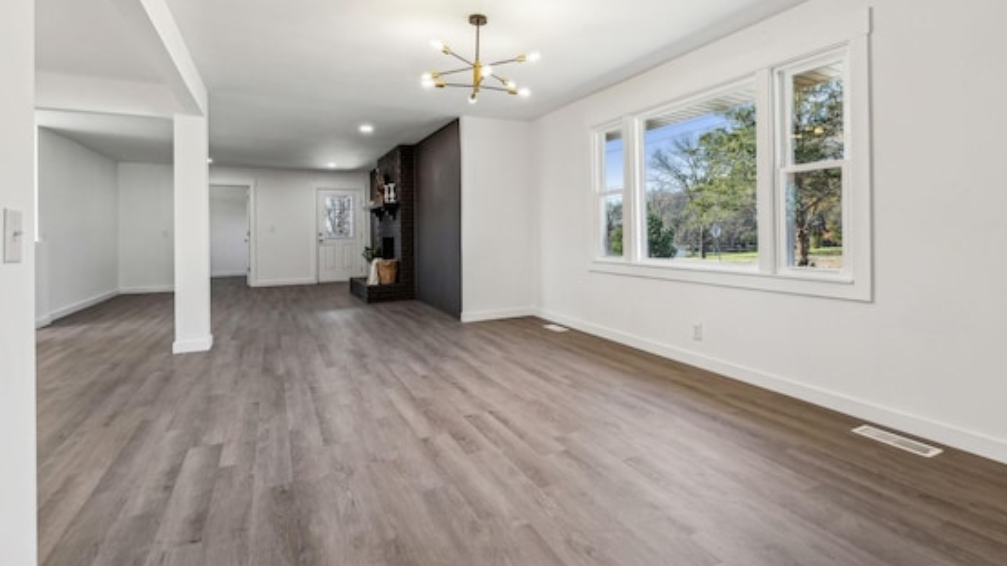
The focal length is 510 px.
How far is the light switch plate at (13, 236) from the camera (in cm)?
118.7
